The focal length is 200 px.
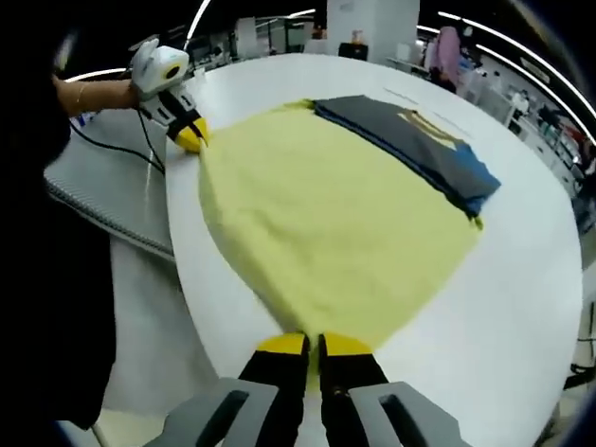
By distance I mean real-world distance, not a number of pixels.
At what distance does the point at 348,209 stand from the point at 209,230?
12.7cm

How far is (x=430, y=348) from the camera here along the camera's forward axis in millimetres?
98

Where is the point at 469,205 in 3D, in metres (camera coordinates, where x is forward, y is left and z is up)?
(0.160, -0.186, 0.025)

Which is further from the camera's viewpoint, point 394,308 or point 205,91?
point 205,91

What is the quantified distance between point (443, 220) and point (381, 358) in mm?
142

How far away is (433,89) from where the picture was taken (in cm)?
57.7

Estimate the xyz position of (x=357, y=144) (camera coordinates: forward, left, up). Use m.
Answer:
(0.241, -0.076, 0.105)

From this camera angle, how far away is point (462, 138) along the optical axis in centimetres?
28.6

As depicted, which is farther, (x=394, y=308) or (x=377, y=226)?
(x=377, y=226)

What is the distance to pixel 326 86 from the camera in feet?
1.469

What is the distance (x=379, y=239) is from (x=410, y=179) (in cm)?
9.8

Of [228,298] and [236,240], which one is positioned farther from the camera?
[236,240]

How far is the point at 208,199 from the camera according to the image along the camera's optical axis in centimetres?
19.7

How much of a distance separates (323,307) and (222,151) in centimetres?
23.7

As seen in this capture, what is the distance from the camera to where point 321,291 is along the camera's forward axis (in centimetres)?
13.1

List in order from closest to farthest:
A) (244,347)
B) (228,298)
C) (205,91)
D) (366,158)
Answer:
(244,347) → (228,298) → (366,158) → (205,91)

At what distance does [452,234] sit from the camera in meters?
0.150

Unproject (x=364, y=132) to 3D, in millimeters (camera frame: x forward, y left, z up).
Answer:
(260, -94, 135)

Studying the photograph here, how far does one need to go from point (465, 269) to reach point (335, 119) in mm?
272

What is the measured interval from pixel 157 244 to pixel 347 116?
1.018 feet

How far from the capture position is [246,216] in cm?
17.6

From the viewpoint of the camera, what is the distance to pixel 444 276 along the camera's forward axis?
128mm

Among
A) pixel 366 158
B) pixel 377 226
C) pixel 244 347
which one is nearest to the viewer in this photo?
pixel 244 347
